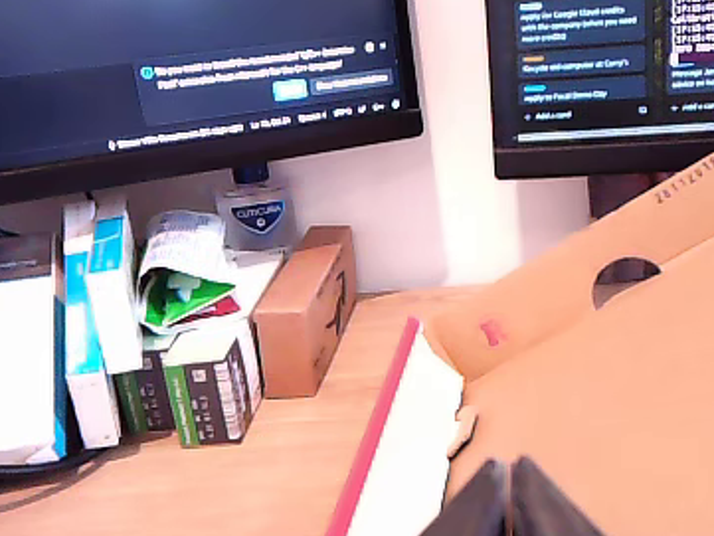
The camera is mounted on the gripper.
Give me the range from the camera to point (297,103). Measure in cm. 53.5 cm
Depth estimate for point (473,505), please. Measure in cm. 11.2 cm
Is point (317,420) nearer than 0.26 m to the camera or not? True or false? False
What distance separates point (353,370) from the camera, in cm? 57.3 cm
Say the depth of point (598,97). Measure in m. 0.480 m
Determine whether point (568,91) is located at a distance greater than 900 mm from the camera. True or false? False
